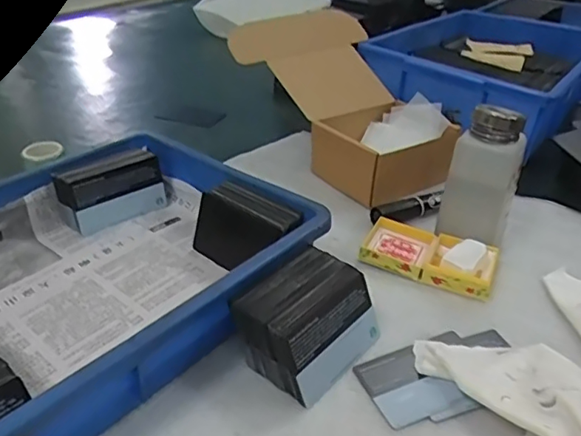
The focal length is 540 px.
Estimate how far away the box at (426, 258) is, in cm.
46.3
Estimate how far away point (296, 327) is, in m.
0.343
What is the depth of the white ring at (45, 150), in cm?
51.1
